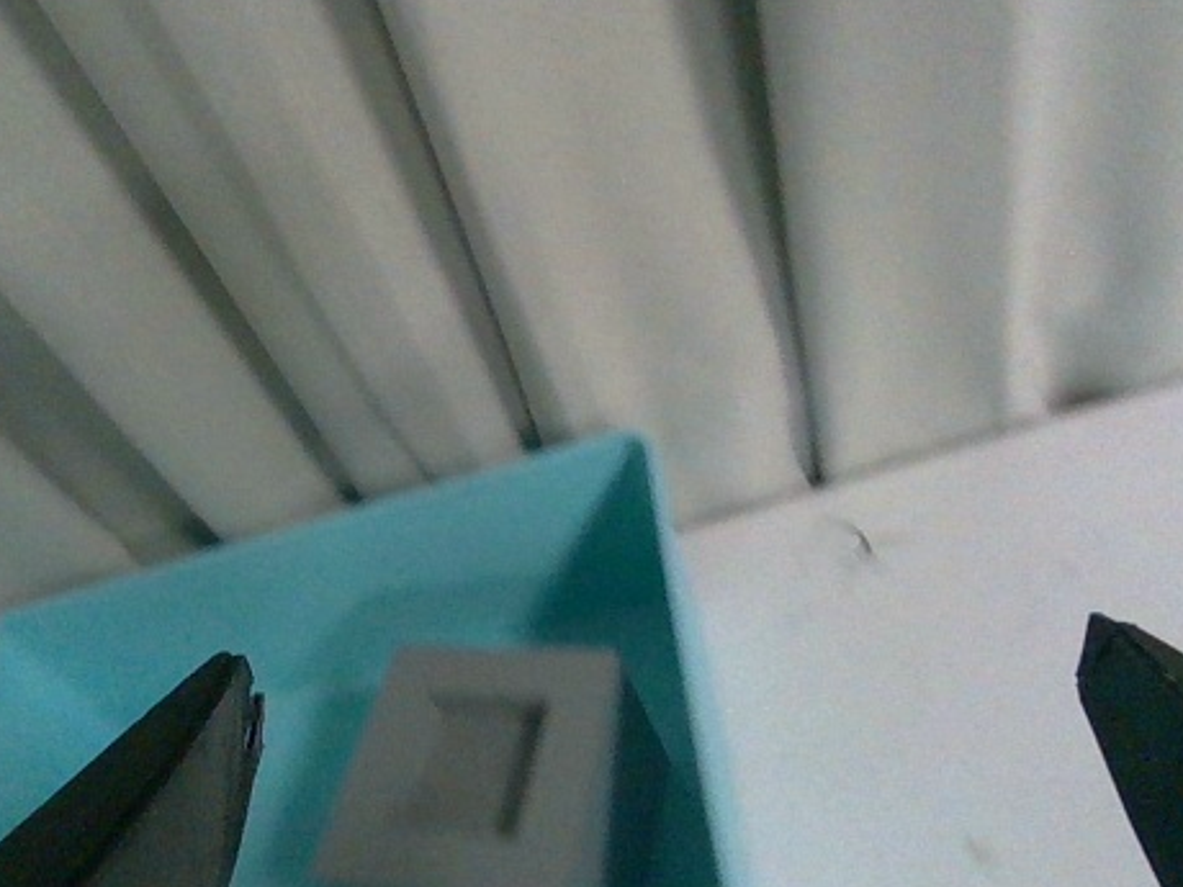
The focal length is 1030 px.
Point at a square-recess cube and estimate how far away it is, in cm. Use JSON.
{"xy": [492, 829], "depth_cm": 31.9}
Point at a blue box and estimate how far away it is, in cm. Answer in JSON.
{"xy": [549, 548], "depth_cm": 42.4}
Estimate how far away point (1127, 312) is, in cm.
43.2
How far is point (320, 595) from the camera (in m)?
0.438
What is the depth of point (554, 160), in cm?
32.8
